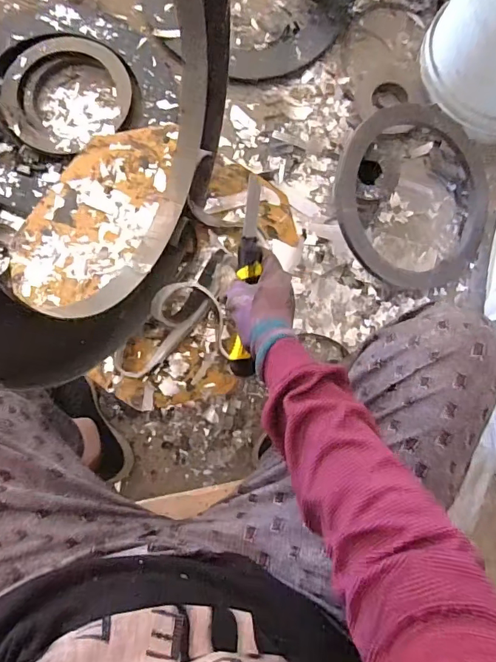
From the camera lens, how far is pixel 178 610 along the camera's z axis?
31.0 cm

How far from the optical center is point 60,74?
925 mm

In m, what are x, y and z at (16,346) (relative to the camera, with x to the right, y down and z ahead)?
(-0.255, 0.017, 0.483)

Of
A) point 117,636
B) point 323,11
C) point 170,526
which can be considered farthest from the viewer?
point 323,11

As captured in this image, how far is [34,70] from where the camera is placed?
0.912 m

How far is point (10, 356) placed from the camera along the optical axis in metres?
0.476

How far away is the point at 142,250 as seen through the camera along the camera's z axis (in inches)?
20.85

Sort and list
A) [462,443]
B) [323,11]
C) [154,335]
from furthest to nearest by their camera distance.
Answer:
[323,11], [154,335], [462,443]

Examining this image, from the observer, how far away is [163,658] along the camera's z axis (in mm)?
280

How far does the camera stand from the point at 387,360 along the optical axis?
450mm

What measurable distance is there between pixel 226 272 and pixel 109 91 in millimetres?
681

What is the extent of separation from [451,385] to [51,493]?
408 mm

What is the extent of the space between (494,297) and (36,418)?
2.518 feet

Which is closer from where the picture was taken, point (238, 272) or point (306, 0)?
point (238, 272)

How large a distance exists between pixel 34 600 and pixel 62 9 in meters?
1.094

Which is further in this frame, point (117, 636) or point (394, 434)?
point (394, 434)

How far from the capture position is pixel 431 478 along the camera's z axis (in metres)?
0.405

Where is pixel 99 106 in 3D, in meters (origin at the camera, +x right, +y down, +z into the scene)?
(-0.316, -0.477, 0.931)

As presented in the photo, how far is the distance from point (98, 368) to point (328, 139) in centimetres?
69.3

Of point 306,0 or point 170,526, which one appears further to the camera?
point 306,0

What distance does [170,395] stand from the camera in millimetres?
581

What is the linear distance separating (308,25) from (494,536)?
113.3 centimetres

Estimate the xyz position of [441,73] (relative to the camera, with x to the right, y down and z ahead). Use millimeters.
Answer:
(387, -515, 872)
